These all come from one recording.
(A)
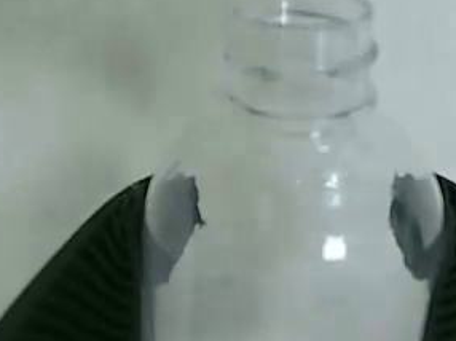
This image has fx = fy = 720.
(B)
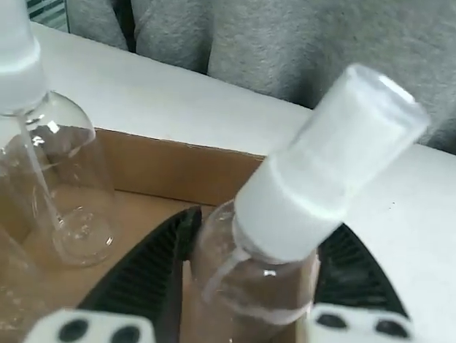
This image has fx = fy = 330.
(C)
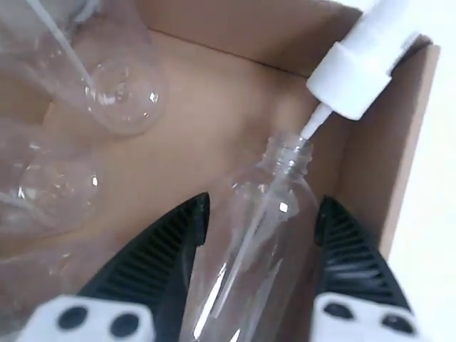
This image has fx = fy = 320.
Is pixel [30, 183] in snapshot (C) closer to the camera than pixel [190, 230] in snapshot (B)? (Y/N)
N.
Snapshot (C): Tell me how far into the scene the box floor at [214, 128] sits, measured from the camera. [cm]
17.0 centimeters.
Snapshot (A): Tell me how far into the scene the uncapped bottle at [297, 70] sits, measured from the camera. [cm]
14.3 centimeters.
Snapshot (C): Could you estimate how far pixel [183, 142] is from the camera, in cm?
16.9 centimeters.
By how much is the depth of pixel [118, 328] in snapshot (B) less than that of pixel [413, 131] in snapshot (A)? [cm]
7.9 centimeters.
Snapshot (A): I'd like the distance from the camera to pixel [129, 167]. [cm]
15.9 centimeters.
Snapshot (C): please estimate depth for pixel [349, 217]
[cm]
11.6 centimeters.
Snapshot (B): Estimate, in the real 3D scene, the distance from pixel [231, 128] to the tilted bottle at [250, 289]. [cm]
23.9 centimeters.
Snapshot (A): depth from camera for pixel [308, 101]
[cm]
14.5 centimeters.
